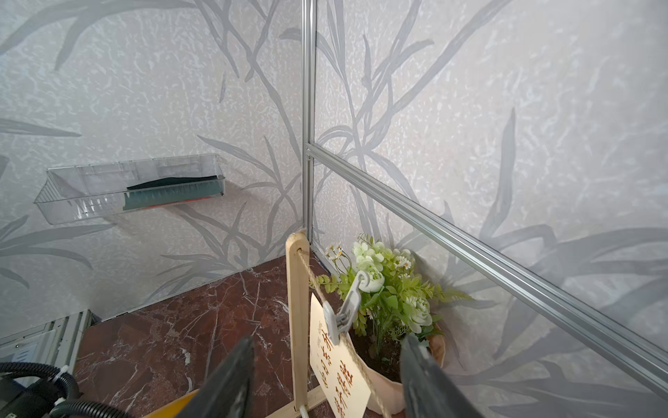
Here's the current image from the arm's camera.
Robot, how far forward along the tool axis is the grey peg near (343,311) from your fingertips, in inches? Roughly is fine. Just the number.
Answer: 4
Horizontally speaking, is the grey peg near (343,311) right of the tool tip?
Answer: yes
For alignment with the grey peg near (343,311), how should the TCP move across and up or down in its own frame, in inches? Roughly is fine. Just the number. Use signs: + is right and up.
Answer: [1, -4]
